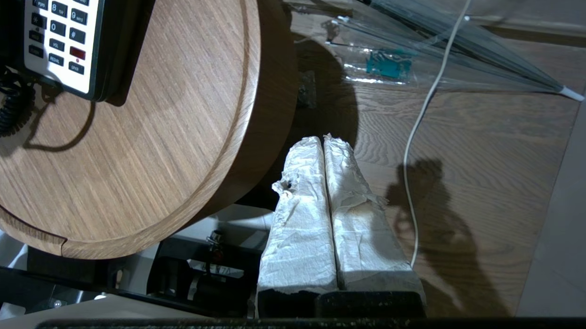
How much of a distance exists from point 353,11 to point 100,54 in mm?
571

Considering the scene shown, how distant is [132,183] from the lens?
298mm

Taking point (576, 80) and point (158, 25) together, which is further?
point (576, 80)

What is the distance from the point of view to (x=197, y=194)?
27.7 centimetres

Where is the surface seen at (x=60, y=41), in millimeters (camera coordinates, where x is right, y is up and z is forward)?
(-197, 105, 257)

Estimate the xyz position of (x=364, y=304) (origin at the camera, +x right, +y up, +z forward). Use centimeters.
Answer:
(1.6, -3.0, 6.5)

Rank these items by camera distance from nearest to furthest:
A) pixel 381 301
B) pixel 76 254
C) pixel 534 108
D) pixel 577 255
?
1. pixel 381 301
2. pixel 76 254
3. pixel 577 255
4. pixel 534 108

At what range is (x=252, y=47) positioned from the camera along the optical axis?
0.835 ft

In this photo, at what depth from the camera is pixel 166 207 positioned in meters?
0.29

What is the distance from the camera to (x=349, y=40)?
724mm

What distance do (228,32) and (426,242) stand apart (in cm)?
76.8

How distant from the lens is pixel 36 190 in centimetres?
32.5

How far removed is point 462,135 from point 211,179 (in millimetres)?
718

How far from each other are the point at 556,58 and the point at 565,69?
0.109ft

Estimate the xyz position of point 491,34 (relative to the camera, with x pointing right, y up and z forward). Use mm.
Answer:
(425, 280, 640)

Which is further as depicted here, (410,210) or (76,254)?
(410,210)

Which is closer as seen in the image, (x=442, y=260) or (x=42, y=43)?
(x=42, y=43)

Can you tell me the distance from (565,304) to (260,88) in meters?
0.79

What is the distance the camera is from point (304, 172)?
0.322 feet

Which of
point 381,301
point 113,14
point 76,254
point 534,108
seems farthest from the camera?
point 534,108

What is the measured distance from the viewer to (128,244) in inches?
11.68

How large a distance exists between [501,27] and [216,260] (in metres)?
0.84

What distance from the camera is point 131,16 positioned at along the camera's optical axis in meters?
0.26
